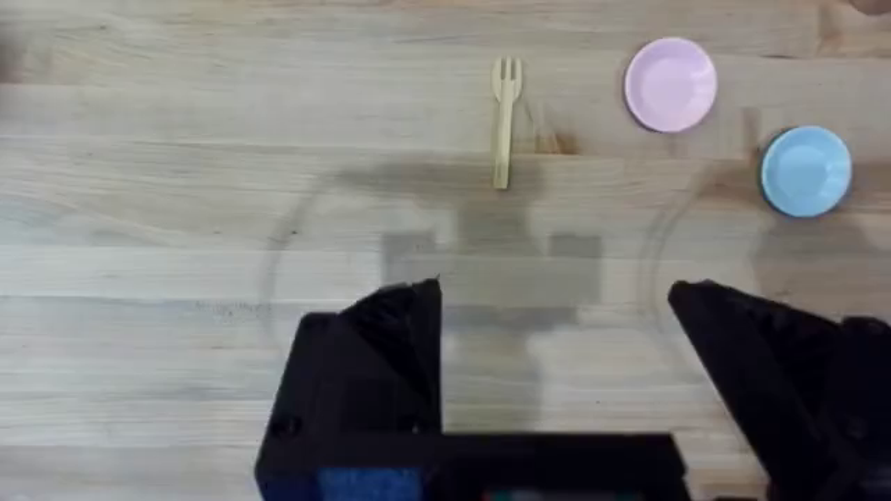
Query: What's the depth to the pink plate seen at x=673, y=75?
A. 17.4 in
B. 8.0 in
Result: A
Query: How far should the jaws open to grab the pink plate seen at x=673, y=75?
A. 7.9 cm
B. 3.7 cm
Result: A
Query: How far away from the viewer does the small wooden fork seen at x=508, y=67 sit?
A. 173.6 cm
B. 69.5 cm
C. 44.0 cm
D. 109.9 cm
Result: C
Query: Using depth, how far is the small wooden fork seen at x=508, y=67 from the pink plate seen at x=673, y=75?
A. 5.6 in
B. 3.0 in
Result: A
